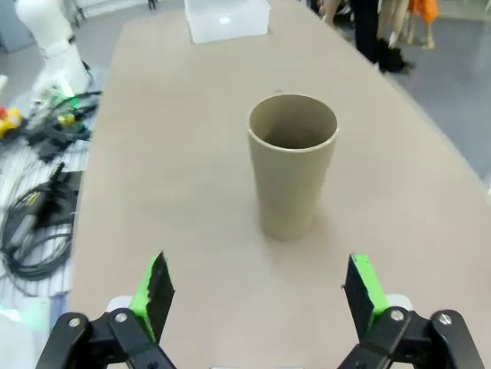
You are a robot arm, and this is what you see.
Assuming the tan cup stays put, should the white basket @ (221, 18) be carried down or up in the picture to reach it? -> down
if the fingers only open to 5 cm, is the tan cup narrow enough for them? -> no
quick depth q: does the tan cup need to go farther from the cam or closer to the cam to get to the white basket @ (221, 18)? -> farther
